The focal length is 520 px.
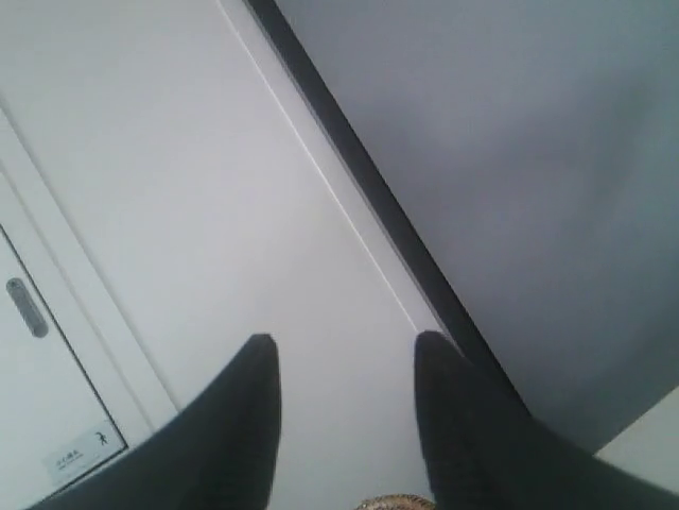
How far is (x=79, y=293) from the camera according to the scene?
107.3 centimetres

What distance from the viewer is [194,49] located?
3.693ft

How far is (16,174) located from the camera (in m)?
1.063

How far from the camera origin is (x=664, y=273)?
93.9 centimetres

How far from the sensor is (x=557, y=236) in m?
1.010

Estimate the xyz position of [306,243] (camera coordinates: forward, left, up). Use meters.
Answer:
(1.133, 0.070, -0.024)

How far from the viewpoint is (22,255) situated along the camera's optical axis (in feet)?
3.470

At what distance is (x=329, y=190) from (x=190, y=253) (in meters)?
0.325

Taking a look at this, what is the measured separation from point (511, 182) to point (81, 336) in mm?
912

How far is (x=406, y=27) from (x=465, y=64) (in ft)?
0.456

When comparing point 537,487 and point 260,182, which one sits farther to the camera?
point 260,182

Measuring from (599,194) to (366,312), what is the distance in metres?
0.509

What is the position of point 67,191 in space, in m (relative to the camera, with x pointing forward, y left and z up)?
(1.063, 0.546, 0.082)

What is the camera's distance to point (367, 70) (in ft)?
3.631

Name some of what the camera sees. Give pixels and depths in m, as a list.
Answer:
- wall (212, 159): 1.118 m

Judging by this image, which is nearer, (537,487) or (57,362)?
(537,487)

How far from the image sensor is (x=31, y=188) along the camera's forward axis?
1.064 metres
